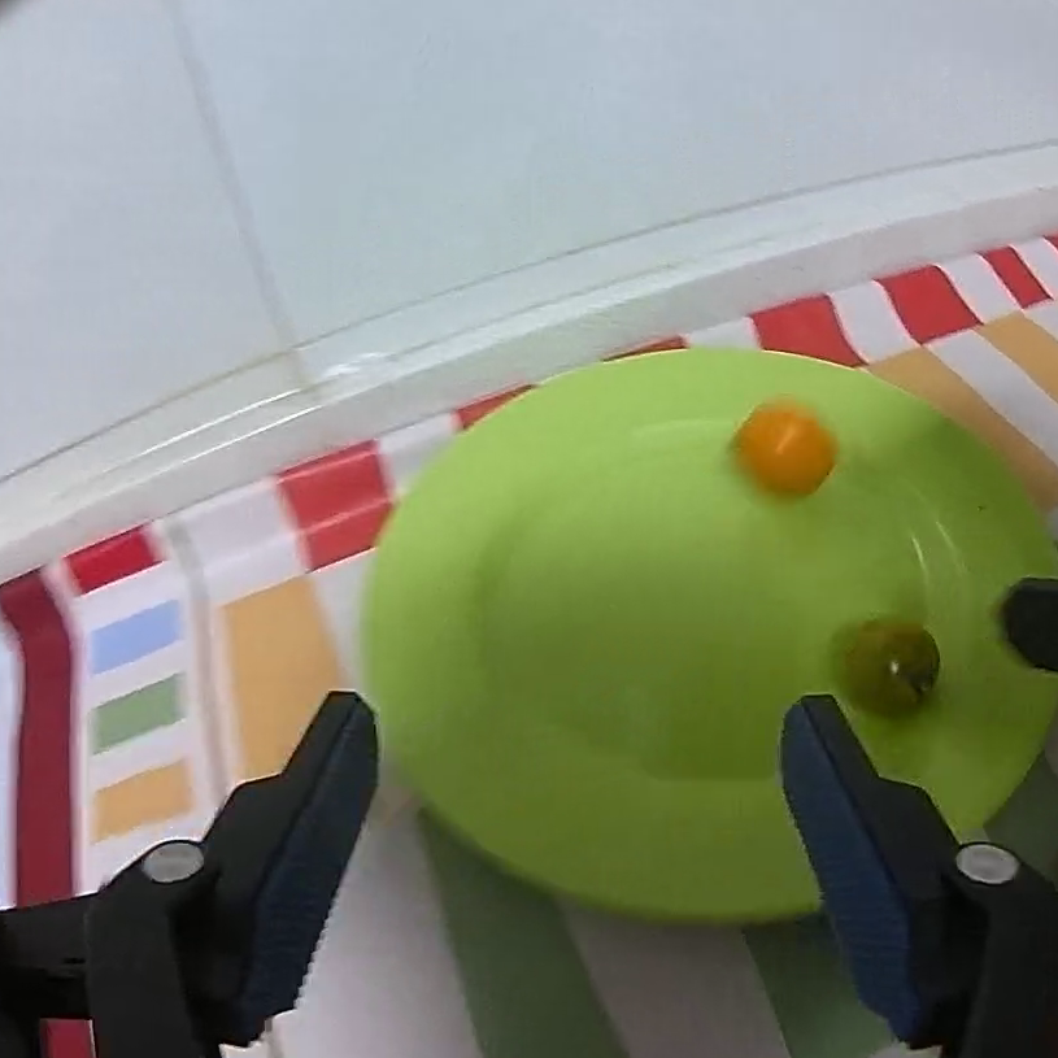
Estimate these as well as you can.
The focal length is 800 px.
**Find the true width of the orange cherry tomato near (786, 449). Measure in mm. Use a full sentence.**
Width-wise, the orange cherry tomato near (786, 449) comes in at 35 mm.

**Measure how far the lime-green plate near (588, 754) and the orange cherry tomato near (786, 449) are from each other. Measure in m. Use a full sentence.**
Going straight from the lime-green plate near (588, 754) to the orange cherry tomato near (786, 449) covers 0.119 m.

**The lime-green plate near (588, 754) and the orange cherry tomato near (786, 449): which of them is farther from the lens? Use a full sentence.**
Between the lime-green plate near (588, 754) and the orange cherry tomato near (786, 449), the object deeper in the scene is the orange cherry tomato.

